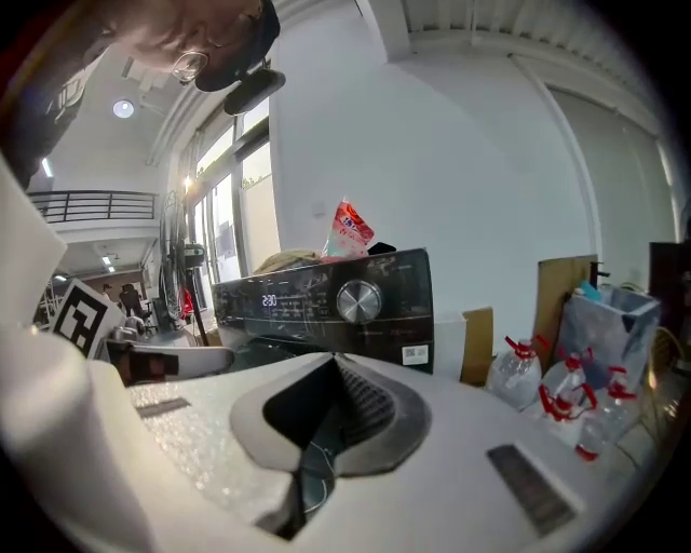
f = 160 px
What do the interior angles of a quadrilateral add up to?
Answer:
The interior angles of a quadrilateral add up to 360 degrees.
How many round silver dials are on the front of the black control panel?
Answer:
Just one
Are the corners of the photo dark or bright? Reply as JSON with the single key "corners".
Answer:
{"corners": "dark"}
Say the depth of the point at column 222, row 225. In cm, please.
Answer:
200.5 centimetres
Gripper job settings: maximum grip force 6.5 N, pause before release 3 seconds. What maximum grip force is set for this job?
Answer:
The maximum grip force is set to 6.5 N.
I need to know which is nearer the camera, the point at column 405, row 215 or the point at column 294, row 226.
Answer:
the point at column 405, row 215
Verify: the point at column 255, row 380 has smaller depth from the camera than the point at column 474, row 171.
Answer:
yes
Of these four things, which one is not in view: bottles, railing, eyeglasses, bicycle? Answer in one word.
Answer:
Bicycle
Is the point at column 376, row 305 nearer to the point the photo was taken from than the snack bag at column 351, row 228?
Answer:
yes
